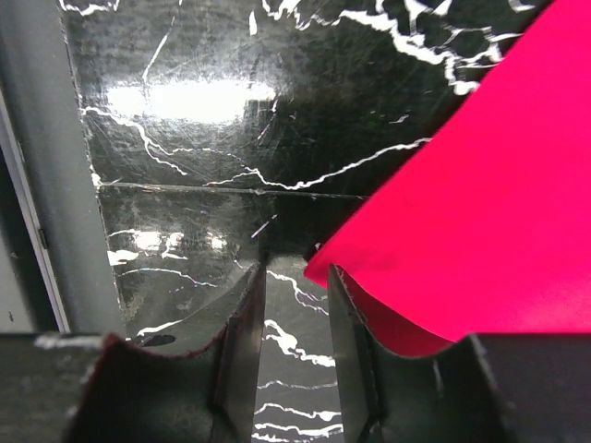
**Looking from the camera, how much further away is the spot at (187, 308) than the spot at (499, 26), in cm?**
approx. 5.1 centimeters

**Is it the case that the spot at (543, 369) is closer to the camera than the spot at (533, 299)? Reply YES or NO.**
YES

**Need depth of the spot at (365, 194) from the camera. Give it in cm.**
approx. 14.3 centimeters

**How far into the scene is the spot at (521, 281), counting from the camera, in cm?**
approx. 15.8 centimeters

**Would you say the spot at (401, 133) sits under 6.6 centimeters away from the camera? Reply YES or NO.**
NO

